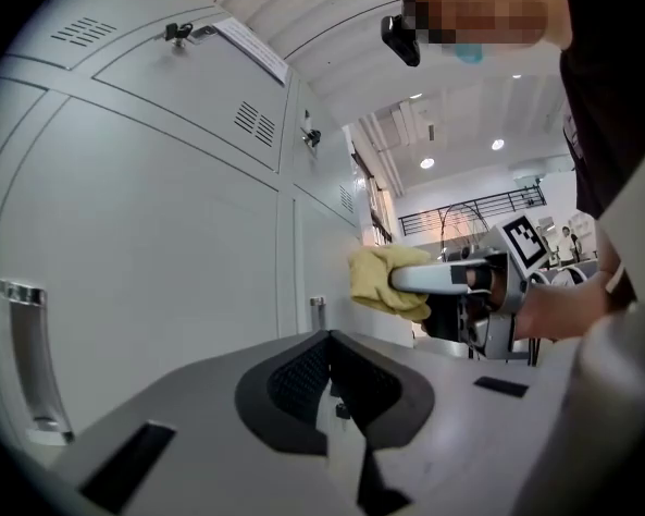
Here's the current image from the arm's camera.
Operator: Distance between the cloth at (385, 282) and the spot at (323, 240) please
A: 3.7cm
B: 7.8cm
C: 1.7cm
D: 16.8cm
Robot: D
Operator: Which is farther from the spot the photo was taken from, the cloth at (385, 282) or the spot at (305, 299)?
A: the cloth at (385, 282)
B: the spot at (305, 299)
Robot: B
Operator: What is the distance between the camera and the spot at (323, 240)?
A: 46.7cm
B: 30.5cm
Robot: B
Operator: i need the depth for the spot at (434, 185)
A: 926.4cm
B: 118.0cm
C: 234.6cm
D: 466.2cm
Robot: D
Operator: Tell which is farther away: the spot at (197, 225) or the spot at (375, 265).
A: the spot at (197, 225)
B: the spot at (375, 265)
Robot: B
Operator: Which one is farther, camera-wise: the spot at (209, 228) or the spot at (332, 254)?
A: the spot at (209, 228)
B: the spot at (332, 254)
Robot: B
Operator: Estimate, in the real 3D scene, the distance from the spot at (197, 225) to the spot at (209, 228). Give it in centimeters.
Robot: 1.1cm.
